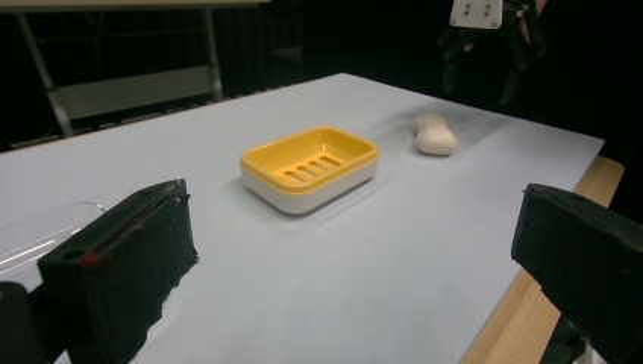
In this photo, of the spot at pixel <138, 14> and the spot at pixel <216, 29>, the one closer to the camera is the spot at pixel <138, 14>.
In this photo, of the spot at pixel <601, 313> and the spot at pixel <387, 331>, the one closer to the camera is the spot at pixel <601, 313>.
In this photo, of the spot at pixel <364, 291> and the spot at pixel <149, 120>, the one closer to the camera is the spot at pixel <364, 291>.
Between the spot at pixel <340, 79> and the spot at pixel <364, 291>, the distance is 587mm.
The estimated depth of the spot at pixel <340, 79> from the camera is 734mm.
A string stretched from the spot at pixel <387, 331> to the spot at pixel <149, 120> would measure 460mm.
